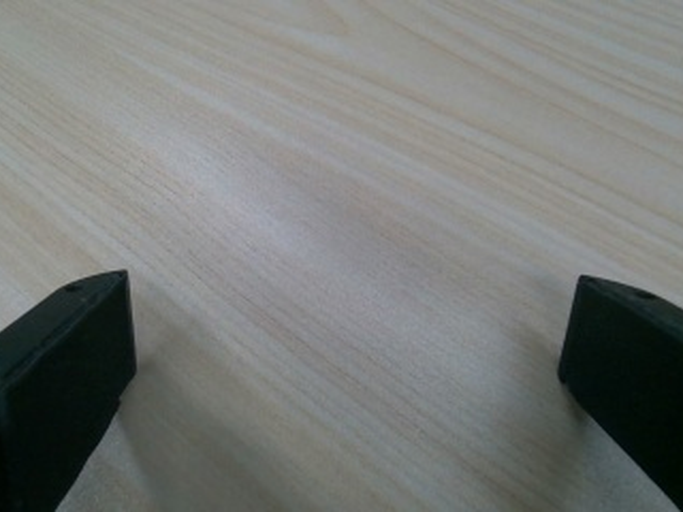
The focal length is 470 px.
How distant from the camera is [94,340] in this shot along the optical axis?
64 millimetres

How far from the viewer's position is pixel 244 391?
97 mm

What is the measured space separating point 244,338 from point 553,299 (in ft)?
0.238

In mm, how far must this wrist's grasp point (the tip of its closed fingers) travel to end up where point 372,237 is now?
15

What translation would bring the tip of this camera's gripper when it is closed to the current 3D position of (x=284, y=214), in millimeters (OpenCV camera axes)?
(-13, -17, 5)

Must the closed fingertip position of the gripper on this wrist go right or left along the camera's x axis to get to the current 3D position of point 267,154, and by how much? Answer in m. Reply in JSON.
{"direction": "left", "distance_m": 0.019}

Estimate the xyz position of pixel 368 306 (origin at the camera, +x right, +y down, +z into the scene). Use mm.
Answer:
(6, 12, 108)

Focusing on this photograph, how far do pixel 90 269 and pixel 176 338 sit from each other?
0.028 m

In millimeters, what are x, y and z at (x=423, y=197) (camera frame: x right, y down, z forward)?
(21, -15, 123)

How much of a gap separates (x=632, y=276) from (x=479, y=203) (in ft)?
0.130

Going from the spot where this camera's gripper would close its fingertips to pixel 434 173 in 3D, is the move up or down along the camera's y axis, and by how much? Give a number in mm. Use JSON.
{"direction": "up", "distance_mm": 28}

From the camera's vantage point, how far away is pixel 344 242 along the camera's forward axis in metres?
0.116

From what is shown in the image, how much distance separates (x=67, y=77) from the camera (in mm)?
133

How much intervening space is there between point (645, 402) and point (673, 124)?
102mm

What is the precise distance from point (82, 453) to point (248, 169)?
80 millimetres

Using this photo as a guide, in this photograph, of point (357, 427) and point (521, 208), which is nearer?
point (357, 427)

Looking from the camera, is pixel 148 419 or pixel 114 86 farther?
pixel 114 86

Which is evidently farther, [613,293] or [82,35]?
[82,35]

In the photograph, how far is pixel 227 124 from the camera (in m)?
0.129

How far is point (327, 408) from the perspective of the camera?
0.097 metres

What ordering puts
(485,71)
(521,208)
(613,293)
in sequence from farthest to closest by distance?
(485,71)
(521,208)
(613,293)

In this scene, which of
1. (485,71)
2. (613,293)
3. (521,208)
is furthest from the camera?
(485,71)

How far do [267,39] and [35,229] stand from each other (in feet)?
0.295

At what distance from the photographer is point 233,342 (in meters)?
0.102

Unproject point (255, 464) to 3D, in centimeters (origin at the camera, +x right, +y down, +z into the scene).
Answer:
(-1.7, 4.2, 9.1)

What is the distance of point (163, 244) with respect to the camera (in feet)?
0.364

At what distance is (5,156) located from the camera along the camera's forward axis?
0.119m
